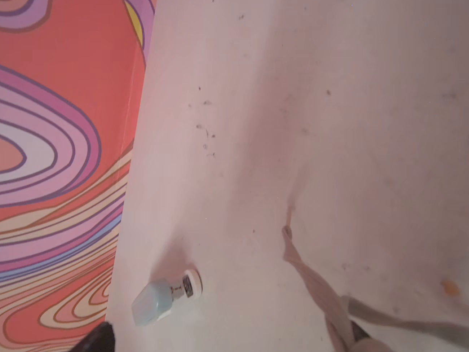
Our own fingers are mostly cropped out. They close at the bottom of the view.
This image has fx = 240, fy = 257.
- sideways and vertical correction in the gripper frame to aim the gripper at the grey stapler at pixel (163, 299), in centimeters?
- left 6.5 centimeters, then down 9.7 centimeters
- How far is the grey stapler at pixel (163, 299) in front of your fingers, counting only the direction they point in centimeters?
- ~10.3 centimeters
